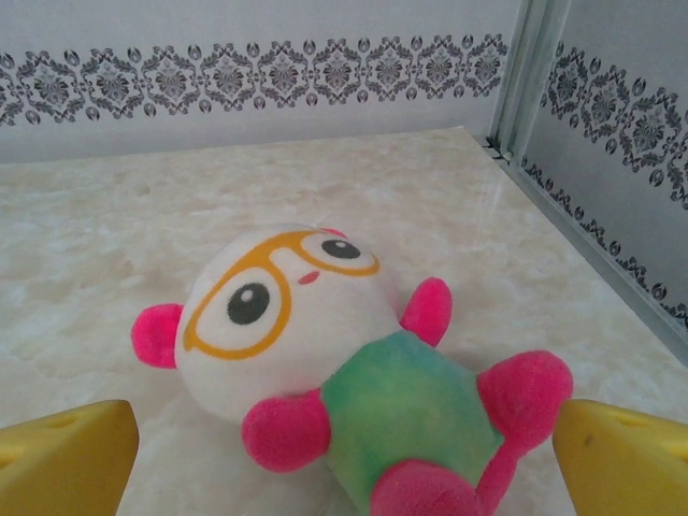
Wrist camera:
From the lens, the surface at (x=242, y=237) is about 0.23 m away.
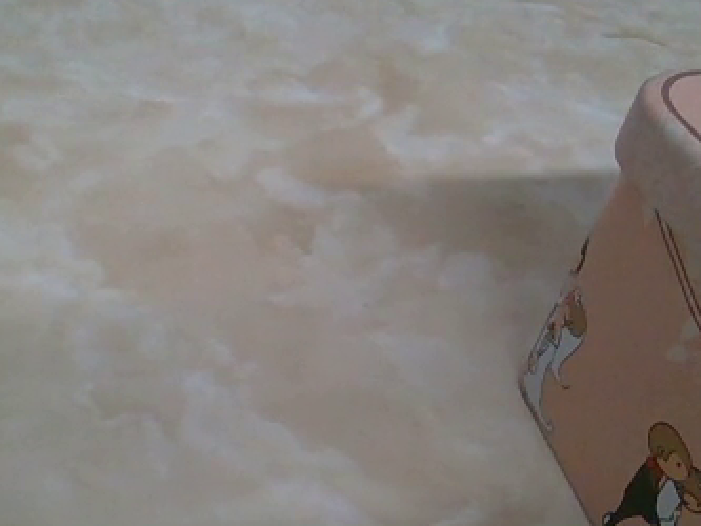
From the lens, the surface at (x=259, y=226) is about 0.25 m away.
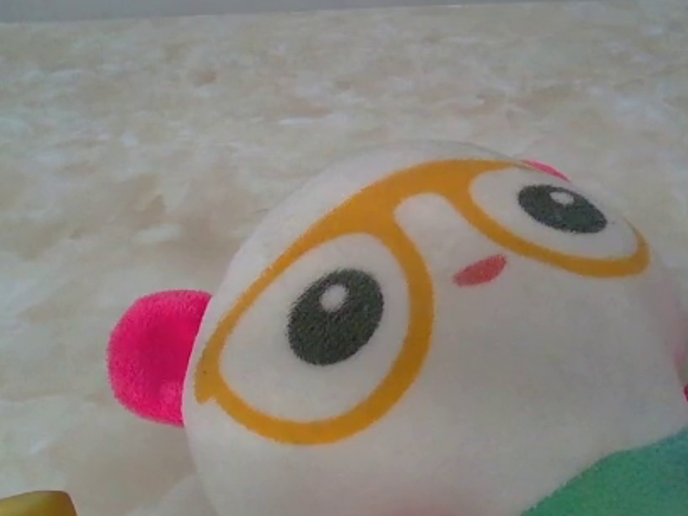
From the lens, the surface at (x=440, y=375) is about 0.12 m away.
